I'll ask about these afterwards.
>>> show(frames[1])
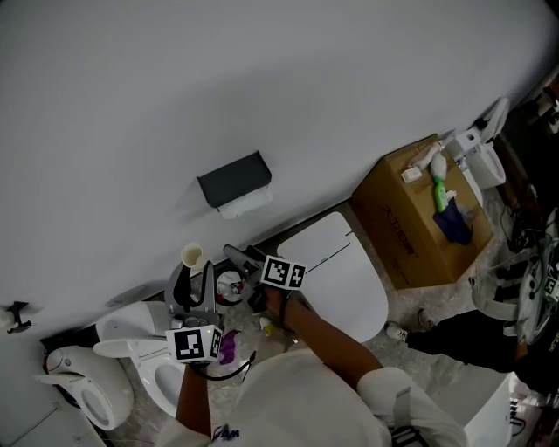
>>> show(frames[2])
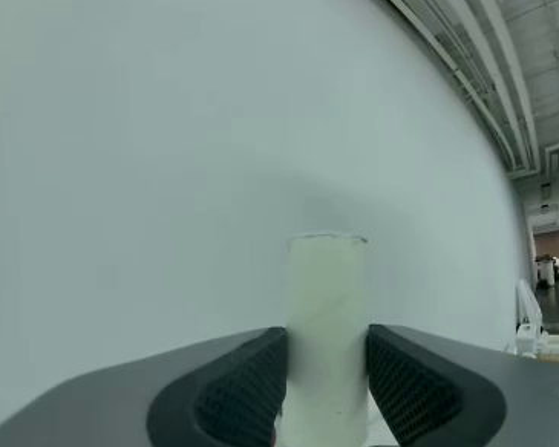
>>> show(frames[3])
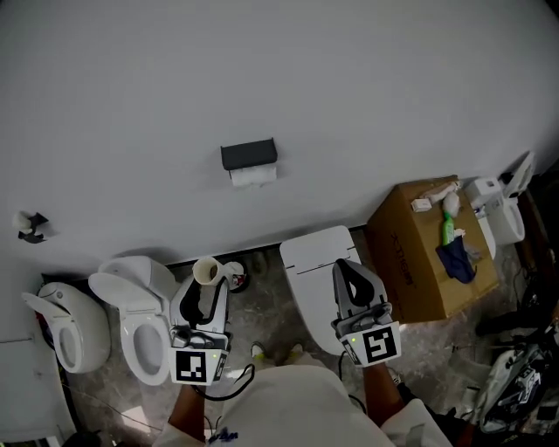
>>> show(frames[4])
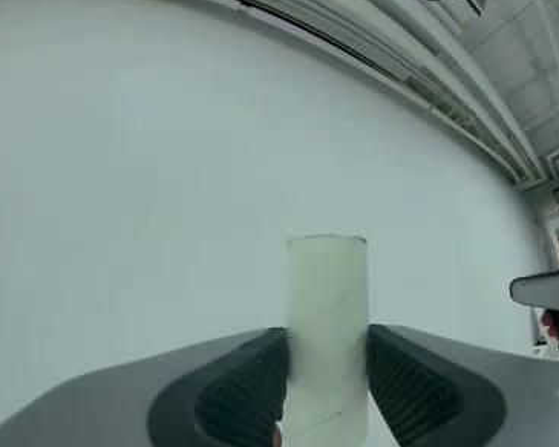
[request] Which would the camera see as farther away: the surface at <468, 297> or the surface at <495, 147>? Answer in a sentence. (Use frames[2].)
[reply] Of the surface at <468, 297> and the surface at <495, 147>, the one farther from the camera is the surface at <495, 147>.
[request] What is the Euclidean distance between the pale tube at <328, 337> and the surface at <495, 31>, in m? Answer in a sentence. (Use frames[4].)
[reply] The straight-line distance between the pale tube at <328, 337> and the surface at <495, 31> is 2.193 meters.
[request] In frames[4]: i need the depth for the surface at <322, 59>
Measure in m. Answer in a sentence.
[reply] Seen from the camera, the surface at <322, 59> lies at a depth of 1.061 meters.
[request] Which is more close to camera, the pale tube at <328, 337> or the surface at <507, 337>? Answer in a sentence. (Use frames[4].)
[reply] The nearer to the camera, of the pale tube at <328, 337> and the surface at <507, 337>, is the pale tube at <328, 337>.
